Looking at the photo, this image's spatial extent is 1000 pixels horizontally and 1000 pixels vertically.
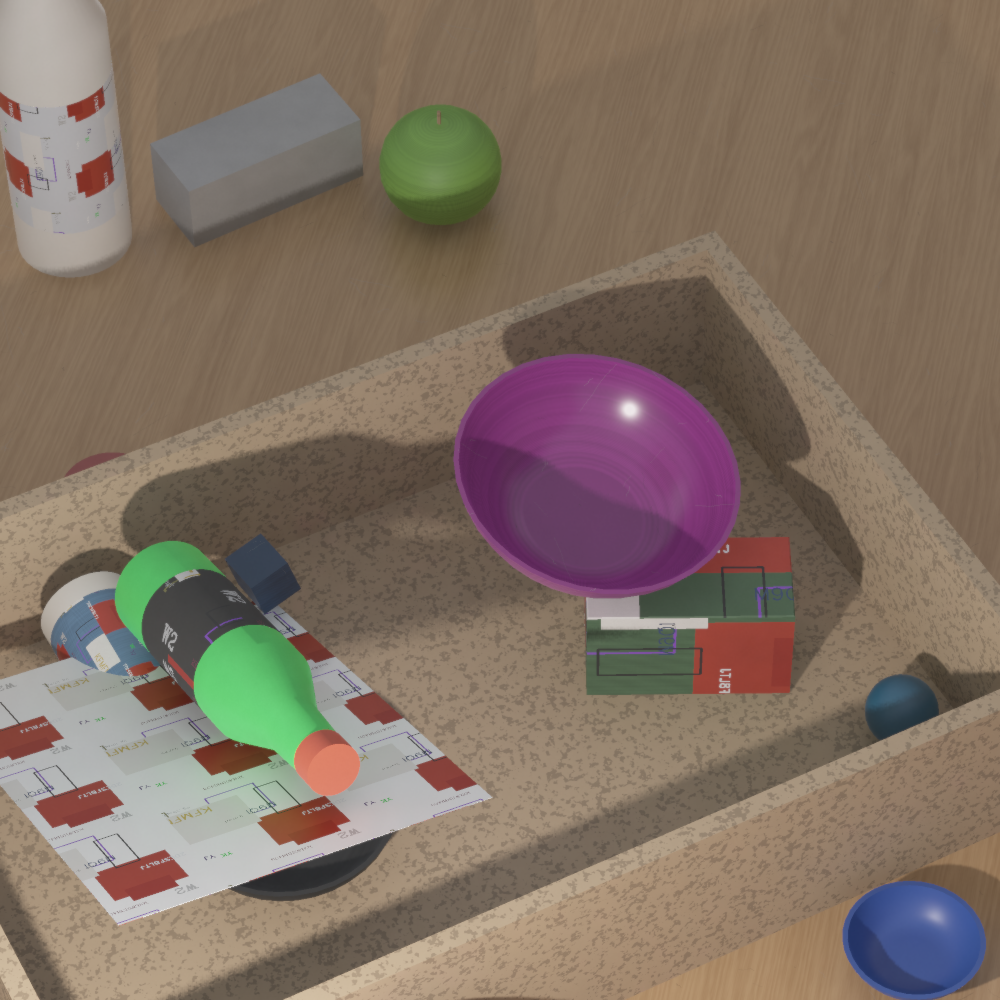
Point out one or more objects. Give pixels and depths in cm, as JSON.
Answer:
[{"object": "block", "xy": [262, 573], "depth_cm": 214.6}, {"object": "bowl", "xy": [914, 940], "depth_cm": 207.4}]

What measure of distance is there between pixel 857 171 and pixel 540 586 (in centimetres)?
42.4

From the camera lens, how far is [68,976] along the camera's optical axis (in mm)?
2066

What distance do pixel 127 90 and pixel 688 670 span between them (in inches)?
25.63

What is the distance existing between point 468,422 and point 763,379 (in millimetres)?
219

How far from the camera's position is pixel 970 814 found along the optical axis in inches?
82.60

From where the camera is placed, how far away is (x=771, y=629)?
2.15 metres

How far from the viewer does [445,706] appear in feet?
7.18

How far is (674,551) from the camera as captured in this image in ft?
7.08

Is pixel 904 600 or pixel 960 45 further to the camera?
pixel 960 45

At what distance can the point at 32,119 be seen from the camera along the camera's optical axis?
2333mm

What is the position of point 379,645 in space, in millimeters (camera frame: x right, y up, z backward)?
(-72, -87, -2222)

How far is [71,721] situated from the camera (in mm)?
2063

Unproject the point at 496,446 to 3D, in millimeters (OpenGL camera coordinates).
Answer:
(-2, 31, -2174)

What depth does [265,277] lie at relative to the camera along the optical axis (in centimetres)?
243.3

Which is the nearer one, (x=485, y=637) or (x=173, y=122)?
(x=485, y=637)

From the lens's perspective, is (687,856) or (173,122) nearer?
(687,856)

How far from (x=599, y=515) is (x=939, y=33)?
22.86 inches
